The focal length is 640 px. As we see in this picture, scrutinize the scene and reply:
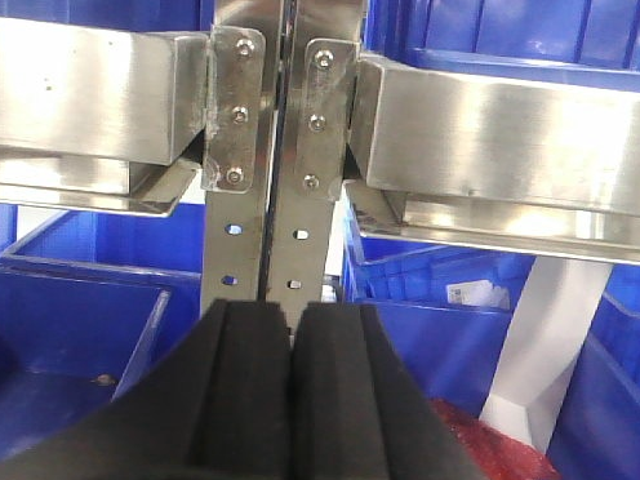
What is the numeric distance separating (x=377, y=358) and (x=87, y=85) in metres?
0.276

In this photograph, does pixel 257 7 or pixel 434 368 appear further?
pixel 434 368

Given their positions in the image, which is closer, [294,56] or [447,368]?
[294,56]

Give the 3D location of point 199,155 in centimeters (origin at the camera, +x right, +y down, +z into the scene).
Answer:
(-8.5, -6.0, 44.1)

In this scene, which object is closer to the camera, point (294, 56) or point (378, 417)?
point (378, 417)

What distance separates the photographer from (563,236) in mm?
387

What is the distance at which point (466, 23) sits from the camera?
87.7 cm

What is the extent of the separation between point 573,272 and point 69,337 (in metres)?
0.736

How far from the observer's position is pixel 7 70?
0.312 metres

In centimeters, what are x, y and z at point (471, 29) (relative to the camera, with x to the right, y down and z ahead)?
(20.9, -29.2, 88.0)

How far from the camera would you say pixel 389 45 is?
964mm

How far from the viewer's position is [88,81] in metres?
0.322

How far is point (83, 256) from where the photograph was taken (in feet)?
3.828

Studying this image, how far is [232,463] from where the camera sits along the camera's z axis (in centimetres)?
7.4

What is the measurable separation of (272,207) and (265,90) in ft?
0.304

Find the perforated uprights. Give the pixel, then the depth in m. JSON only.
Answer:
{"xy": [270, 121], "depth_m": 0.440}

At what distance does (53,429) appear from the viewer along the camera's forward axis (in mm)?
883

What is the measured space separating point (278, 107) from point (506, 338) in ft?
2.184
